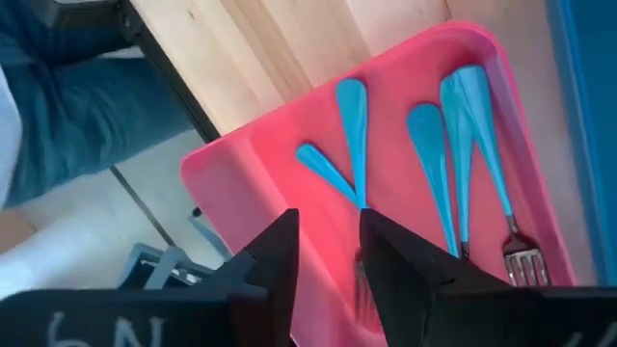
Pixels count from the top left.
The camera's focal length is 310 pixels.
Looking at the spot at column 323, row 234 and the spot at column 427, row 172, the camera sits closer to the spot at column 427, row 172.
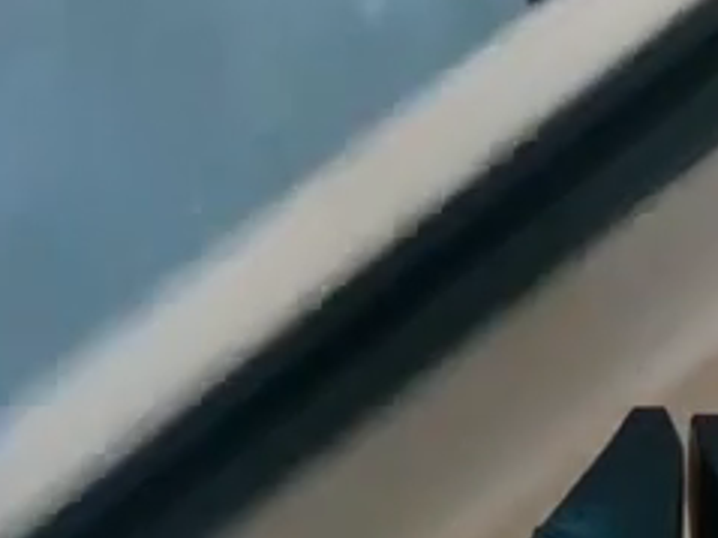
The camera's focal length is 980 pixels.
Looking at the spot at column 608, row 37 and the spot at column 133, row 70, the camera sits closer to the spot at column 608, row 37.
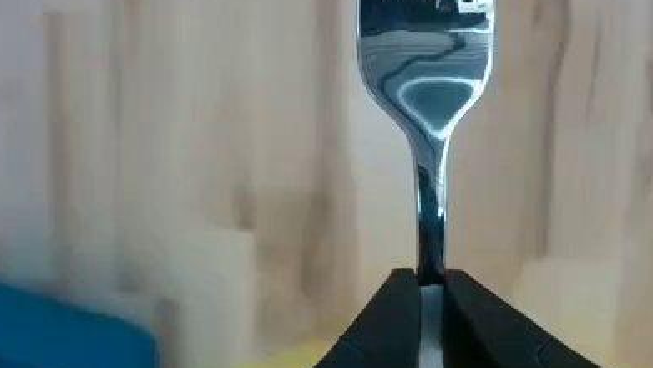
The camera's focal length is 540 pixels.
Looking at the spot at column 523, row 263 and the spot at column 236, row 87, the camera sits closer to the spot at column 523, row 263.
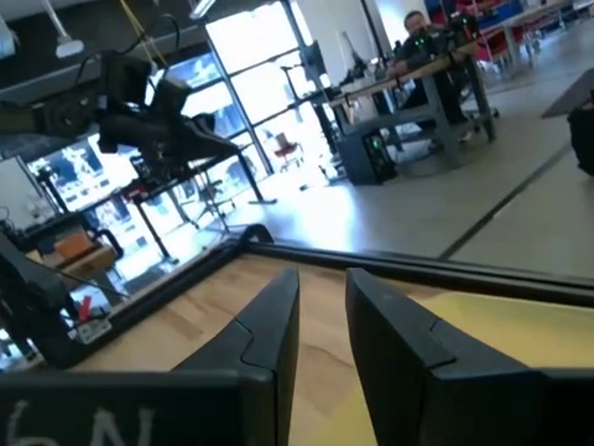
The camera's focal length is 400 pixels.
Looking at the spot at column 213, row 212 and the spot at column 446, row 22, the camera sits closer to the spot at column 446, row 22.
